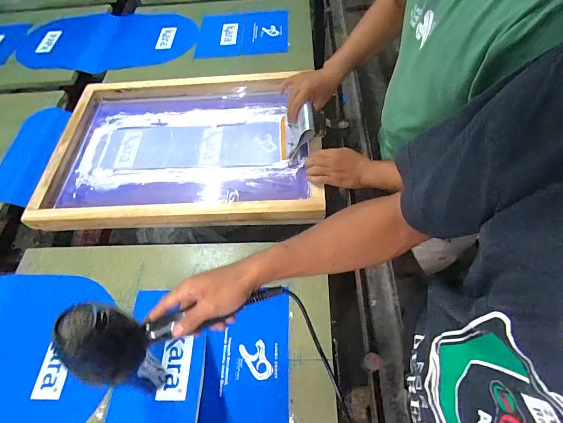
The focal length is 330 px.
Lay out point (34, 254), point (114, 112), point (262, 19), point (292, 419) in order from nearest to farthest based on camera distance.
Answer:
1. point (292, 419)
2. point (34, 254)
3. point (114, 112)
4. point (262, 19)

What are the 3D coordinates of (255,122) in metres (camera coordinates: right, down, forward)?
(-0.068, -0.234, 0.865)

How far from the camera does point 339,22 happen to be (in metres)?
1.07

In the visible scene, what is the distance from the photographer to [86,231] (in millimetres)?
763

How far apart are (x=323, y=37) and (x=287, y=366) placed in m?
0.91

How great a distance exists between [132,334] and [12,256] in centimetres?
57.3

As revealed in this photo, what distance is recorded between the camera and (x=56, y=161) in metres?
0.79

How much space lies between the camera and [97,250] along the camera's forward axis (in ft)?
2.25

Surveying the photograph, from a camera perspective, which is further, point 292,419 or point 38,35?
point 38,35

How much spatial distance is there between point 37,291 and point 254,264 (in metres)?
0.53

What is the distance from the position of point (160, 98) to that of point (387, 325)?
78.5 cm

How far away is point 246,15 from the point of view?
1.08m

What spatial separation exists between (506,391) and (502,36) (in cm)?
35.4

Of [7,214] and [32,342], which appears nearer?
[32,342]

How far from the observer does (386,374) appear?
531 mm

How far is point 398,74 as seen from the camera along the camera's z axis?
617mm

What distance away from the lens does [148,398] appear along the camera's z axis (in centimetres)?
54.4

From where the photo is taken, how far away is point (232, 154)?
0.81m

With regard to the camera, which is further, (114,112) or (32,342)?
(114,112)

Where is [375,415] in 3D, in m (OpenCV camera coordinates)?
(0.145, 0.313, 0.504)

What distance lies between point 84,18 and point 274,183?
1.01 meters

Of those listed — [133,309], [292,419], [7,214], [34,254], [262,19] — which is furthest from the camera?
[262,19]

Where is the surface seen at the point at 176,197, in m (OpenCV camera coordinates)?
(-0.241, -0.033, 0.754)
